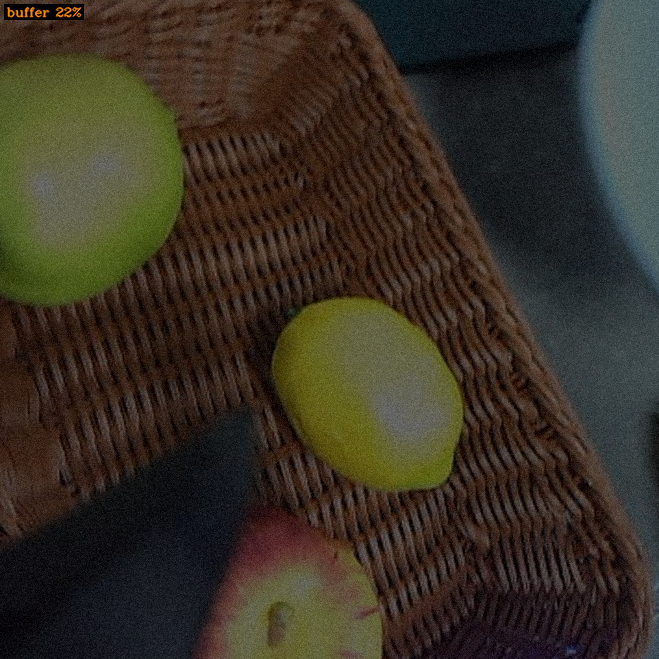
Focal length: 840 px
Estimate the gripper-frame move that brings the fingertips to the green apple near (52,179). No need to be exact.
12 centimetres left; 1 centimetre up; 12 centimetres forward

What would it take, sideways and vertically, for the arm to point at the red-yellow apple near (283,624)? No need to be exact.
5 centimetres left; 10 centimetres down

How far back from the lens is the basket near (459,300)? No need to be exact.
around 33 centimetres

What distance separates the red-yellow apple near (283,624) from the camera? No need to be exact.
around 23 centimetres

